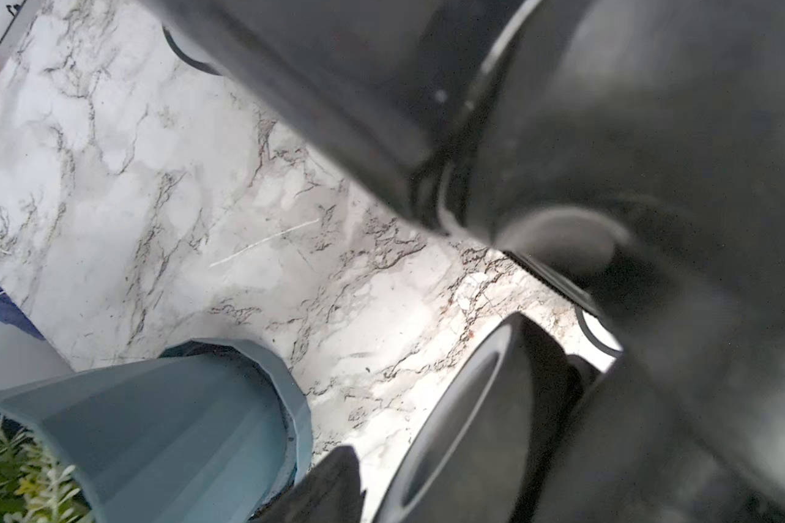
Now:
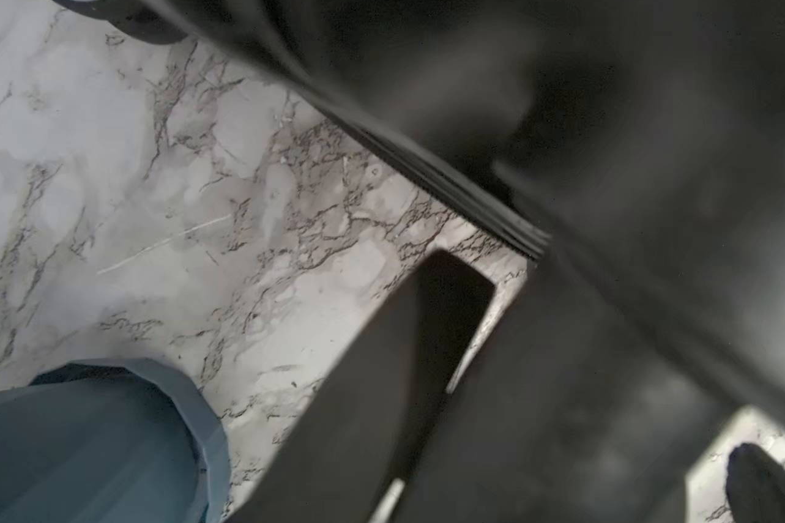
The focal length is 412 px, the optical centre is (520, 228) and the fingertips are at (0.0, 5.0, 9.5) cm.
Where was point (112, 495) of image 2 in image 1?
[227, 454]
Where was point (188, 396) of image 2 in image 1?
[281, 375]
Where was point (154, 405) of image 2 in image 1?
[255, 381]
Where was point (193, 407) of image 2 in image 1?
[285, 385]
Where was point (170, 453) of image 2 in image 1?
[266, 424]
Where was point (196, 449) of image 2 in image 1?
[286, 421]
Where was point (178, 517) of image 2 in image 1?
[270, 478]
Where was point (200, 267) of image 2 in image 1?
[292, 263]
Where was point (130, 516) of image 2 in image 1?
[235, 477]
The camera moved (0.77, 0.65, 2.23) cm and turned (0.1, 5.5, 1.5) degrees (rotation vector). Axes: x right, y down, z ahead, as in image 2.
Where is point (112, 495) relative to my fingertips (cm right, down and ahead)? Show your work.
Same point in image 1: (227, 454)
Lens distortion: small
Corrected for the turn = (227, 454) rotated by (-0.1, -5.5, -1.5) degrees = (169, 481)
Disparity in x = 169 − 112 = 57 px
Pixels from centre = 169 − 520 = -351 px
Depth = (focal length × move right − pixels from centre × move ahead) / disparity = (412 × 0.77 − (-351) × 2.23) / 57 = (317.24 − (-782.73)) / 57 = 1099.97 / 57 = 19.3 cm
Right of the camera ≈ -19.3 cm
Down from the camera ≈ 11.8 cm
Offset = (right, down, depth) − fingertips = (-19.3, 11.8, 19.3) − (0.0, 5.0, 9.5) = (-19.3, 6.8, 9.8) cm
Between the fingers? no
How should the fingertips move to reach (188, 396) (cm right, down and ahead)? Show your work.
Same point in image 1: (281, 375)
Lens distortion: small
Corrected for the turn = (281, 375) rotated by (-0.1, -5.5, -1.5) degrees = (229, 392)
Disparity in x = 229 − 188 = 41 px
Pixels from centre = 229 − 520 = -291 px
Depth = (focal length × move right − pixels from centre × move ahead) / disparity = (412 × 0.77 − (-291) × 2.23) / 41 = (317.24 − (-648.93)) / 41 = 966.17 / 41 = 23.6 cm
Right of the camera ≈ -19.1 cm
Down from the camera ≈ 9.0 cm
Offset = (right, down, depth) − fingertips = (-19.1, 9.0, 23.6) − (0.0, 5.0, 9.5) = (-19.1, 4.0, 14.1) cm
Between the fingers? no
